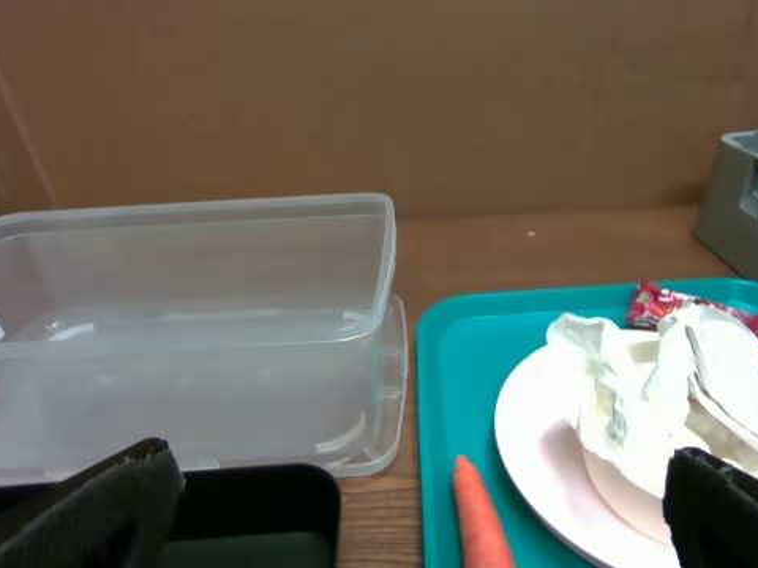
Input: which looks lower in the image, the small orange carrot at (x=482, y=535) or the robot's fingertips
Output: the small orange carrot at (x=482, y=535)
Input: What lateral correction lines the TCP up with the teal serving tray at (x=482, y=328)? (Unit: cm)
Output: 4.7 centimeters right
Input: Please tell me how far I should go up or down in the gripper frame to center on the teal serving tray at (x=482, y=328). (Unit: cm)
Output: 13.8 centimeters down
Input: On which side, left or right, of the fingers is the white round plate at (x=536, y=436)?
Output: right
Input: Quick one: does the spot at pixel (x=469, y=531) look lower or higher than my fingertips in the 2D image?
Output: lower
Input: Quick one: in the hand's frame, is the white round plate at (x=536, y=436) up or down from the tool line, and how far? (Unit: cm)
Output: 13.9 centimeters down
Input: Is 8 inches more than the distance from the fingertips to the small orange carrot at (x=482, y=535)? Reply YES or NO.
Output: YES
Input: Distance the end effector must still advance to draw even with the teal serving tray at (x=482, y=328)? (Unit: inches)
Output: 11.0 inches
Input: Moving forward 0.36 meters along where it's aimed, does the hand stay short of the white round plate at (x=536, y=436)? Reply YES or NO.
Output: NO
